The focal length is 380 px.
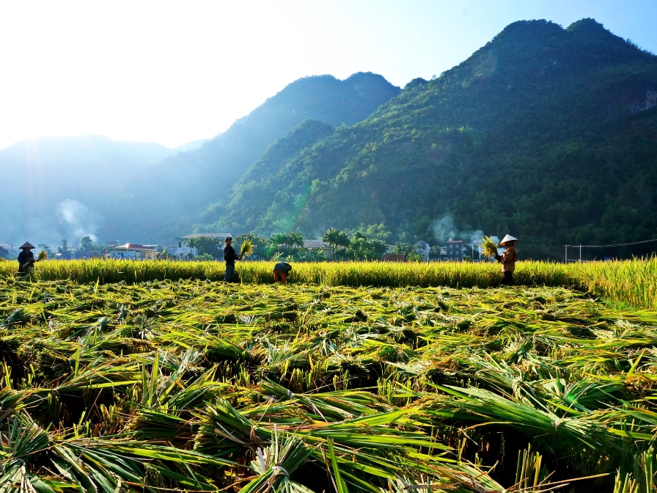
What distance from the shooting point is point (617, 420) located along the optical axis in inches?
43.1

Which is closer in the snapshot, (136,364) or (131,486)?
(131,486)

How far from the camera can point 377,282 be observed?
10009 millimetres

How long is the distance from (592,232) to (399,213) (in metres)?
34.5

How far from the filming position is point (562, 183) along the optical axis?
2374 inches

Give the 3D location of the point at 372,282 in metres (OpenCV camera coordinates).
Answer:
(1.15, 0.97, 10.01)

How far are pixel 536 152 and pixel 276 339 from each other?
3257 inches

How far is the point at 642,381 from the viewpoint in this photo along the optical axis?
1.37 meters

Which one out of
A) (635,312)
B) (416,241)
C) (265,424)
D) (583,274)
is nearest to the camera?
(265,424)

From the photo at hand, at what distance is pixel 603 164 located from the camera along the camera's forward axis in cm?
6393

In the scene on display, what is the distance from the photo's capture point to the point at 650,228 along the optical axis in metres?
49.0

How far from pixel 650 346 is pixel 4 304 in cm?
459

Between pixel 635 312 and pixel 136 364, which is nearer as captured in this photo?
pixel 136 364

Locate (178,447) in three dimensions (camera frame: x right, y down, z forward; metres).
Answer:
(-0.41, 0.54, 1.02)

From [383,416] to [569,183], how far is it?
70.5 m

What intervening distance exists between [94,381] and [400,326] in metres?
1.70

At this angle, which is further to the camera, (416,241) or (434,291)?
(416,241)

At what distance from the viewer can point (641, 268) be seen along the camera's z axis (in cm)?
634

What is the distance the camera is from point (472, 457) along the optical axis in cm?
106

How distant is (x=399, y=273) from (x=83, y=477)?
30.8ft

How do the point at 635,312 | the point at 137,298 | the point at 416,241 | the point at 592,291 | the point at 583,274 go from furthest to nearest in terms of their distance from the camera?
the point at 416,241 → the point at 583,274 → the point at 592,291 → the point at 137,298 → the point at 635,312

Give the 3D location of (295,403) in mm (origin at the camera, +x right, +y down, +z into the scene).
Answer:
(-102, 492, 1178)

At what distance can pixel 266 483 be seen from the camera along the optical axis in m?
0.78
